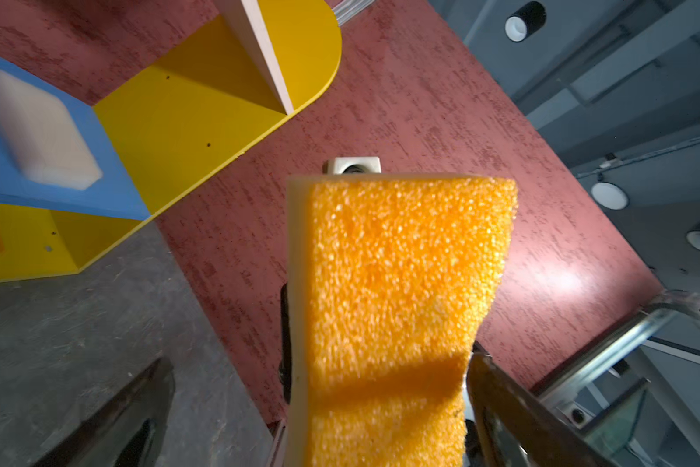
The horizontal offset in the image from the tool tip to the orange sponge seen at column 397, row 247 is 2 cm right.
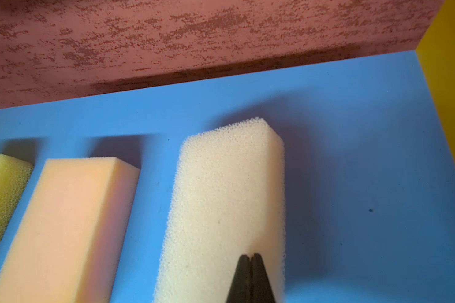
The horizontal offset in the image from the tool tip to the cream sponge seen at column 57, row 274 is 12 cm left.
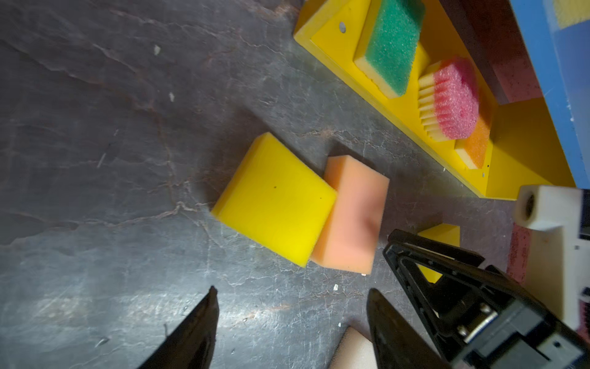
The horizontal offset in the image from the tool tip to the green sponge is 10 cm right.
